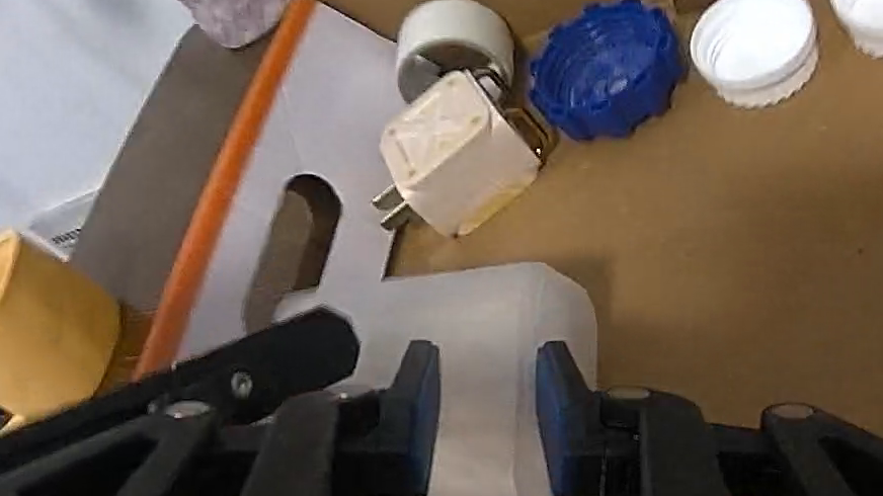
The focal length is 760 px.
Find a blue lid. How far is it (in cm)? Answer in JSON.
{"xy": [609, 69], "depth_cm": 24.6}
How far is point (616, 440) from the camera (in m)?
0.096
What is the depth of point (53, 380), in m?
0.350
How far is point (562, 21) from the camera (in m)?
0.293
